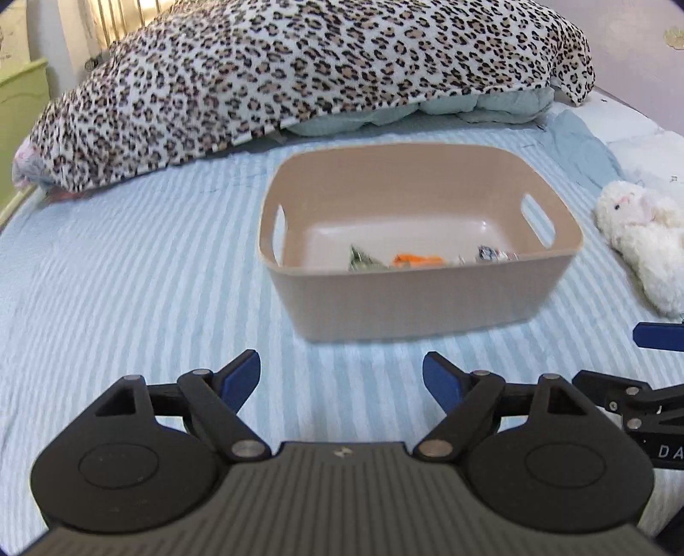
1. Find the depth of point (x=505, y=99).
about 57.8 cm
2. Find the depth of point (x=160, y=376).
about 28.0 cm
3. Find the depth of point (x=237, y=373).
about 11.6 cm
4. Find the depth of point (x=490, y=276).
about 22.8 cm
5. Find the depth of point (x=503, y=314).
about 28.0 cm
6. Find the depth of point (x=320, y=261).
about 38.8 cm
